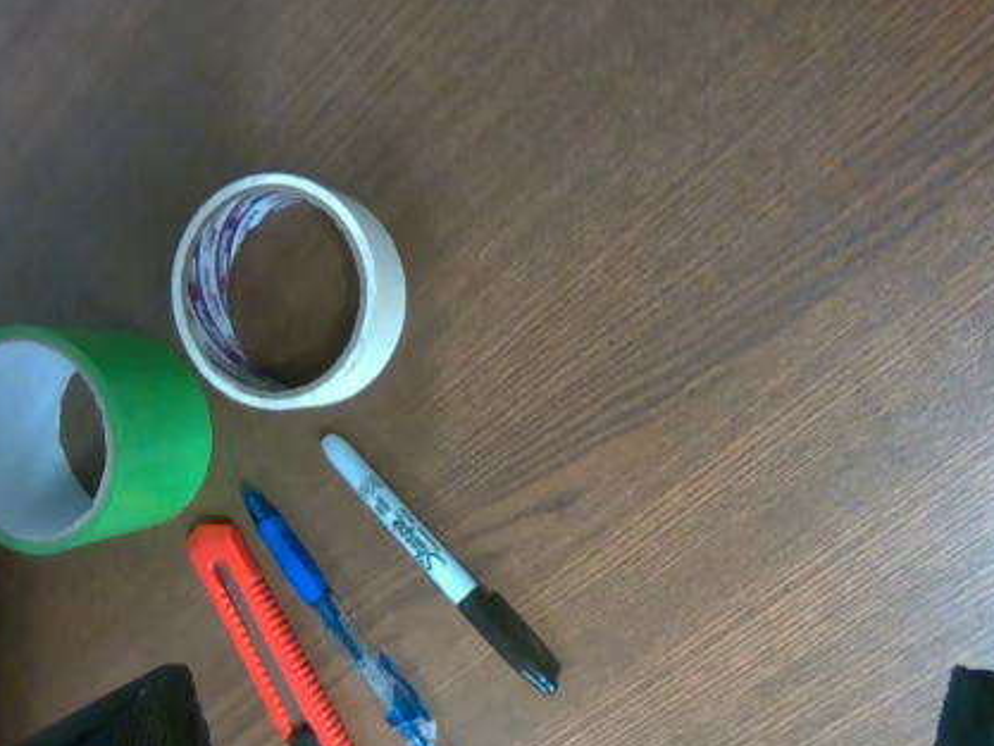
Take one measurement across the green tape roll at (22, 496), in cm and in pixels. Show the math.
Physical size ≈ 8.3 cm
Opposite edges: (75, 332), (75, 546)
Apparent size = 546 − 332 = 214 px
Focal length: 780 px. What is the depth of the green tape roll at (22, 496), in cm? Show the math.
Depth = focal length × physical size / apparent size = 780 × 8.3 / 214 = 30.3 cm
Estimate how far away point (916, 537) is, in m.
0.272
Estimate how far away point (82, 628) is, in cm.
36.1
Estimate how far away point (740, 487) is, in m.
0.286
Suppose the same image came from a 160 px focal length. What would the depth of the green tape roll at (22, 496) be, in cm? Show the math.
Depth = focal length × physical size / apparent size = 160 × 8.3 / 214 = 6.2 cm
